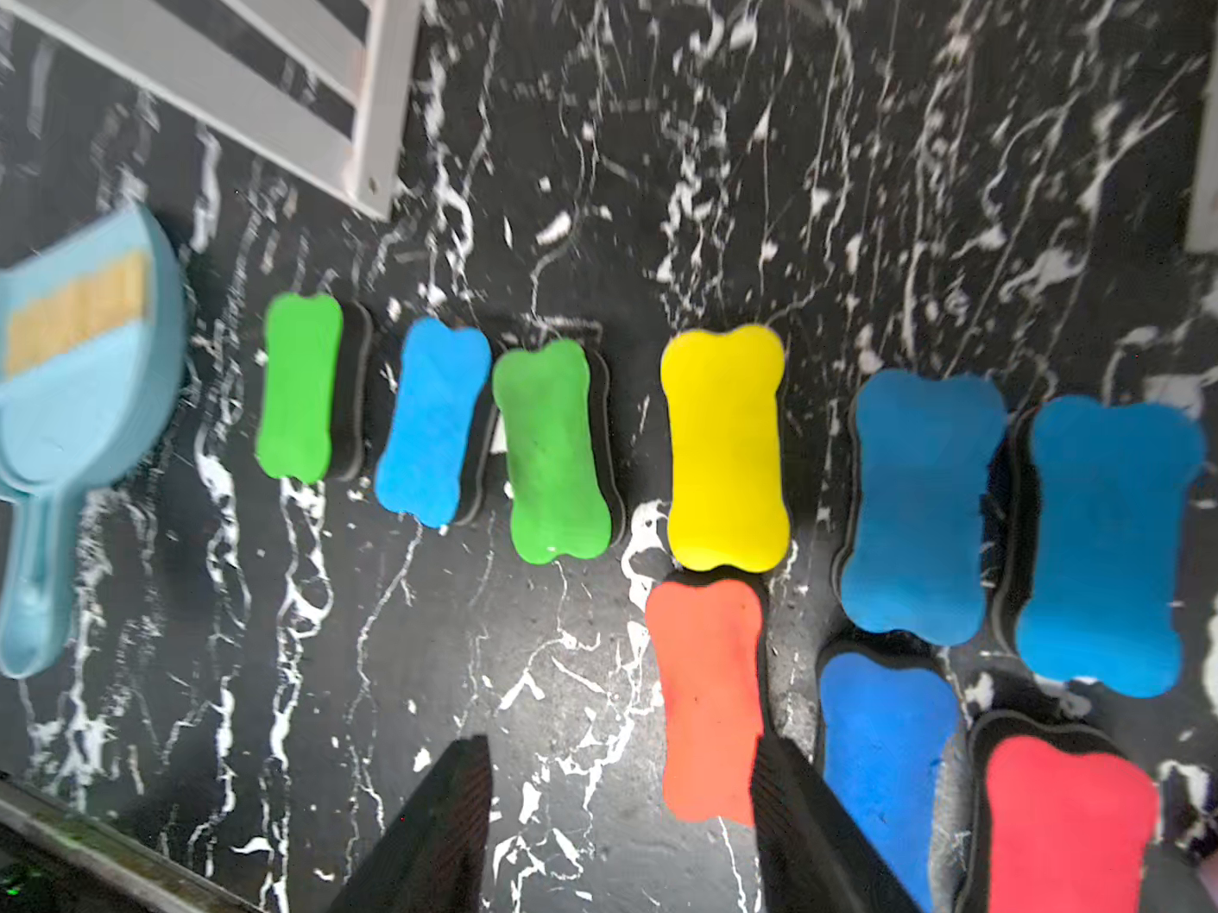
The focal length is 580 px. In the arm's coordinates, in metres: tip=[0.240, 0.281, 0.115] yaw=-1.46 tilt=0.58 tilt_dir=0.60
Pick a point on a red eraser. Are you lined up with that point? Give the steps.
Red eraser: pixel (703, 621)
Where the gripper would land: (714, 620)
Offset right in the picture: about -0.004 m
Offset up in the picture: about -0.001 m
Picture right, in the arm's axes = (cos(yaw), sin(yaw)) = (cos(-1.46), sin(-1.46)) = (0.111, -0.994)
Picture up, in the arm's axes = (-sin(yaw), cos(yaw)) = (0.994, 0.111)
Move = offset right * picture right + offset up * picture up = -0.004 * (0.111, -0.994) + (-0.001) * (0.994, 0.111) = (-0.001, 0.004) m
Goal = tip + move = (0.240, 0.281) + (-0.001, 0.004) = (0.239, 0.285) m
Distance to move = sqrt((-0.001)^2 + 0.004^2) = 0.004 m
Lined up (within 0.02 m)? 0.004 < 0.02, so yes
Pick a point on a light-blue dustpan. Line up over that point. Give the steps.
Light-blue dustpan: pixel (64, 424)
Where the gripper would land: (714, 620)
Offset right in the picture: about -0.318 m
Offset up in the picture: about 0.063 m
Picture right, in the arm's axes = (cos(yaw), sin(yaw)) = (cos(-1.46), sin(-1.46)) = (0.111, -0.994)
Picture up, in the arm's axes = (-sin(yaw), cos(yaw)) = (0.994, 0.111)
Move = offset right * picture right + offset up * picture up = -0.318 * (0.111, -0.994) + 0.063 * (0.994, 0.111) = (0.027, 0.323) m
Goal = tip + move = (0.240, 0.281) + (0.027, 0.323) = (0.267, 0.604) m
Distance to move = sqrt(0.027^2 + 0.323^2) = 0.324 m
Already lined up (within 0.02 m)? 0.324 >= 0.02, so no
